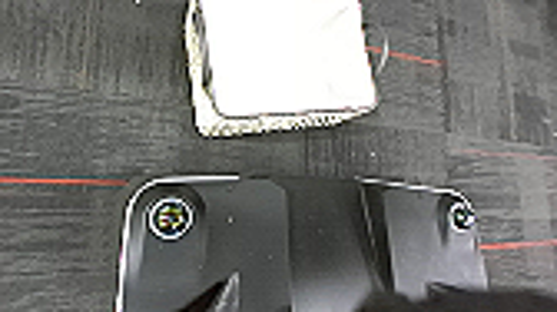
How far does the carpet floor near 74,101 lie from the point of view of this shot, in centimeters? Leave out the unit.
61.4
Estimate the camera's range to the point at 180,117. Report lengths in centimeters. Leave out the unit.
69.0
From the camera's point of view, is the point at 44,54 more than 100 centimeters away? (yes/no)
No
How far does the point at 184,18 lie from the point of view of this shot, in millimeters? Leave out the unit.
719
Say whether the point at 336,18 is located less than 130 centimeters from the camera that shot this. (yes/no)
Yes
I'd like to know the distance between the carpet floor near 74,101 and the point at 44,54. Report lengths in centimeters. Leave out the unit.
10.8
